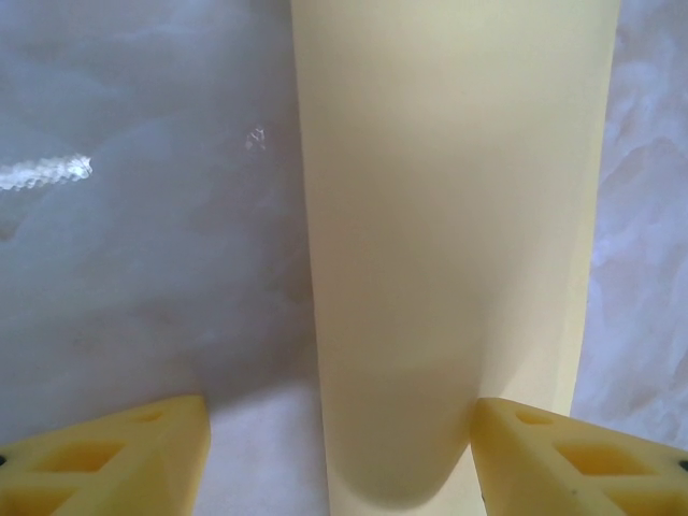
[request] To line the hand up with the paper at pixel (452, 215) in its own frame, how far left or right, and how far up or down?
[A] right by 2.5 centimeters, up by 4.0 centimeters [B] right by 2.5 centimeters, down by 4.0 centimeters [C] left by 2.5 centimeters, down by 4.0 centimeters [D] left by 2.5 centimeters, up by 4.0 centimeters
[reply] [A] right by 2.5 centimeters, up by 4.0 centimeters
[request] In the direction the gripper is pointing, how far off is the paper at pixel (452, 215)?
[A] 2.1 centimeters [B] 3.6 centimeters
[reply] [A] 2.1 centimeters
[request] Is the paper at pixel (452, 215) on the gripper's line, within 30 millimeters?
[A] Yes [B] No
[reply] [B] No
